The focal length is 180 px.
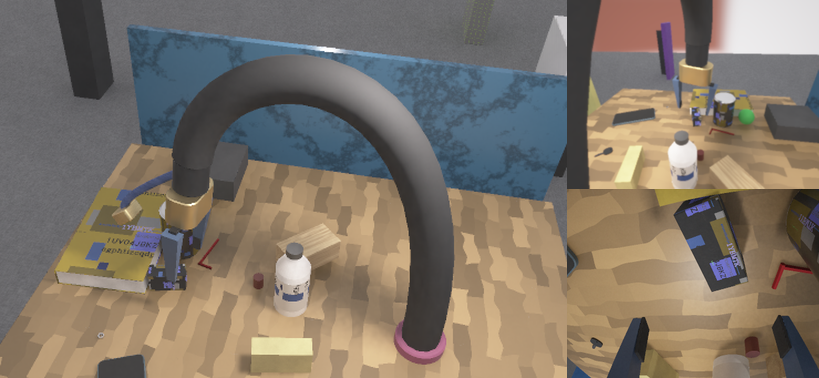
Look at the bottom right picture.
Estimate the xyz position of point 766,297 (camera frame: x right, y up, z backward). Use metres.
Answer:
(0.083, -0.016, -0.195)

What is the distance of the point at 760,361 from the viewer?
0.286 metres

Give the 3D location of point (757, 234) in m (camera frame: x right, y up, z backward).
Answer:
(0.057, 0.044, -0.152)

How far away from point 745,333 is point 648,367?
0.158 meters

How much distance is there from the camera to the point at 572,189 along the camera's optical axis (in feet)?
0.457

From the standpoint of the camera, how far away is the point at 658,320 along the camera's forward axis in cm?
24.0

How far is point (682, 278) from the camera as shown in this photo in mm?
193

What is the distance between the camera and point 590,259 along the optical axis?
19.0 cm

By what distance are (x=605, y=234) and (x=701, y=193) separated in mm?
116

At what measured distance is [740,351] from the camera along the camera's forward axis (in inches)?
10.59

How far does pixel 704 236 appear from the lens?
0.117m

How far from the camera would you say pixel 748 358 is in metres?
0.281

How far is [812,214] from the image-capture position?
0.094 m

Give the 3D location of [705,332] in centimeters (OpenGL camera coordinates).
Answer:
(1.8, -6.8, -24.5)
